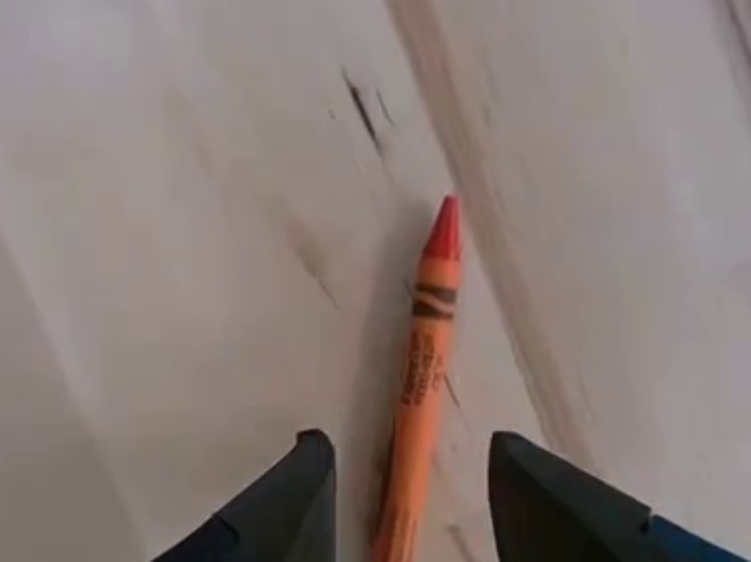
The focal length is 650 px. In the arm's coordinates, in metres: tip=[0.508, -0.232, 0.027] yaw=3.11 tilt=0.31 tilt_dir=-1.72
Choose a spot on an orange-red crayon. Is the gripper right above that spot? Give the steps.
Orange-red crayon: pixel (414, 370)
Spot straight below the gripper: (412, 439)
Error right in the picture ≈ 0.000 m
Error up in the picture ≈ 0.014 m
Picture right, in the arm's axes = (cos(yaw), sin(yaw)) = (cos(3.11), sin(3.11)) = (-1.000, 0.032)
Picture up, in the arm's axes = (-sin(yaw), cos(yaw)) = (-0.032, -1.000)
Move = error right * picture right + error up * picture up = 0.000 * (-1.000, 0.032) + 0.014 * (-0.032, -1.000) = (0.000, -0.014) m
New position = tip + move = (0.508, -0.232) + (0.000, -0.014) = (0.508, -0.246) m
Length of the move = sqrt(0.000^2 + (-0.014)^2) = 0.014 m
Lined up (within 0.02 m)? 0.014 < 0.02, so yes
